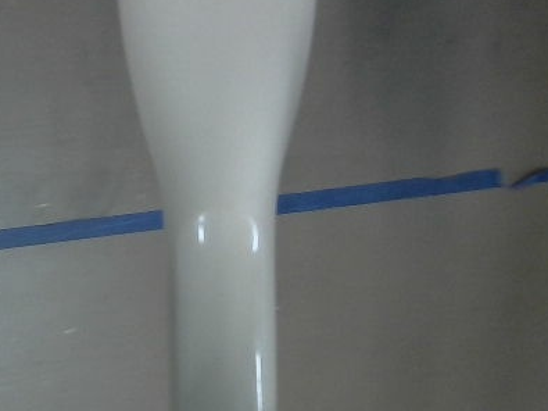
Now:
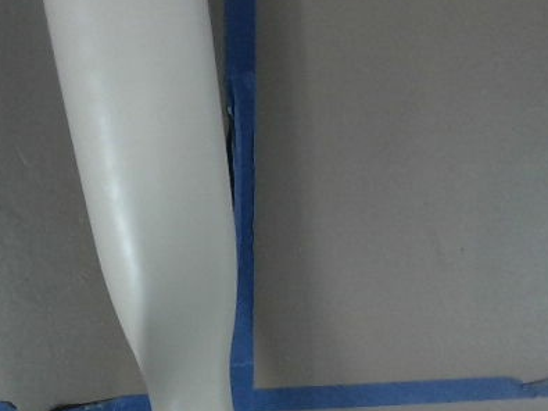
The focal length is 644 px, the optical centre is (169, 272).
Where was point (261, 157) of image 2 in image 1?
out of view
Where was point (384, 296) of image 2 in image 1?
out of view
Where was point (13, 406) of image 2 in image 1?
[497, 172]
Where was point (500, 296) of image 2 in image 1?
out of view
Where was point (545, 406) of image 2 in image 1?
out of view
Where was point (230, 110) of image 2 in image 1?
out of view
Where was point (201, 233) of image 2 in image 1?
out of view
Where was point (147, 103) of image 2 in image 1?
out of view
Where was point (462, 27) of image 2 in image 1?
out of view
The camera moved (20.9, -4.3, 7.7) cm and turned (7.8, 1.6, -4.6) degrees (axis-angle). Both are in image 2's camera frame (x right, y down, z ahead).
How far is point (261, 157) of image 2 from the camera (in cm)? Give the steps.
In image 1: out of view, so can't triangulate
Depth ≈ 21.6 cm
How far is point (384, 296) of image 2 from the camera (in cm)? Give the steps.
In image 1: out of view, so can't triangulate
Depth ≈ 23.3 cm
